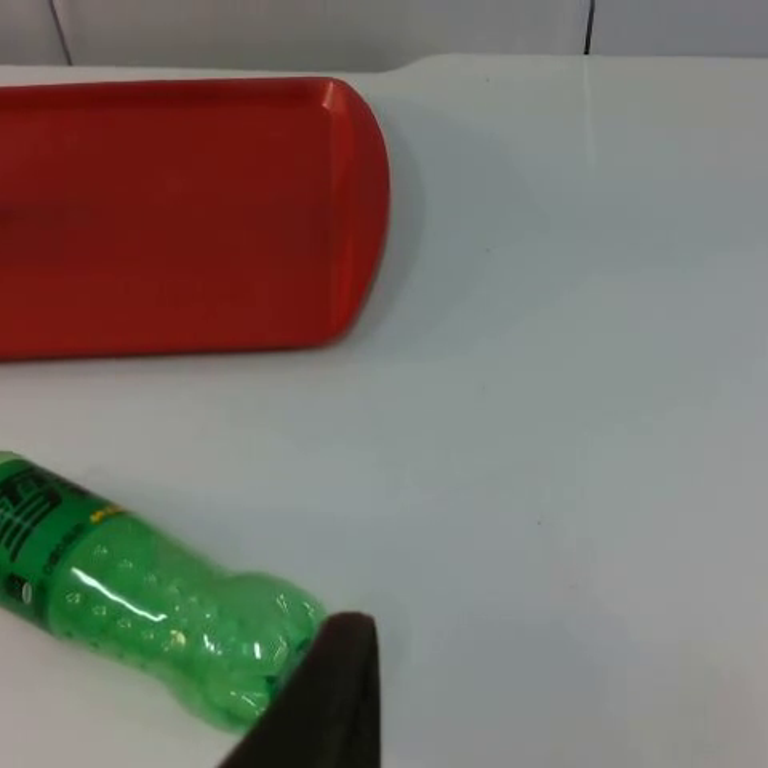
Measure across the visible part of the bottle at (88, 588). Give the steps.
Actual size ≈ 5.5 cm
Opposite edges: (64, 637), (127, 512)
Size in the image = √((127 − 64)² + (637 − 512)²) = 140 px
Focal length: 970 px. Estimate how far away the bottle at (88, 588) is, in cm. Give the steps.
Depth = focal length × actual size / size in the image = 970 × 5.5 / 140 = 38.1 cm
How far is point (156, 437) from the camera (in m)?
0.500
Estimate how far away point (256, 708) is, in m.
0.368
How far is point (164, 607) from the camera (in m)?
0.380
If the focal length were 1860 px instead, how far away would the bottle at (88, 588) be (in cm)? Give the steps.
Depth = focal length × actual size / size in the image = 1860 × 5.5 / 140 = 73.1 cm
